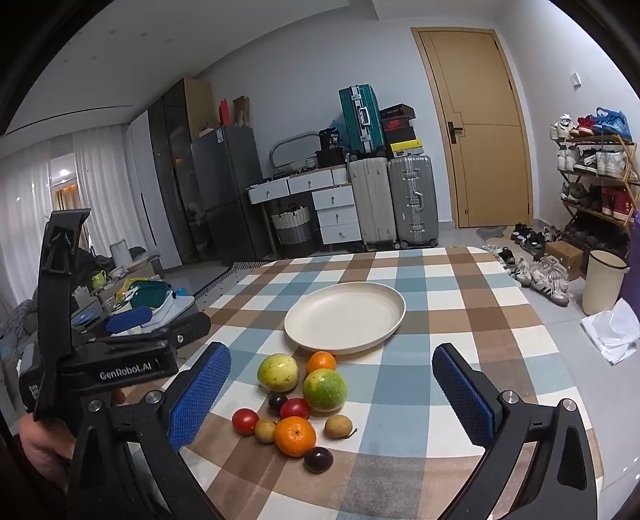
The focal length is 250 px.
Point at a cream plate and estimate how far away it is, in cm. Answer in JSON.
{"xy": [350, 317], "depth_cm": 41.1}
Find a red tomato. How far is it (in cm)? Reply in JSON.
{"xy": [245, 419], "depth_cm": 22.0}
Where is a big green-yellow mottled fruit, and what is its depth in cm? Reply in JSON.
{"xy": [325, 387], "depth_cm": 22.6}
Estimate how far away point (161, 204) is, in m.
2.553
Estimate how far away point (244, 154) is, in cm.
215.2
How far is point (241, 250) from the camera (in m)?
2.386
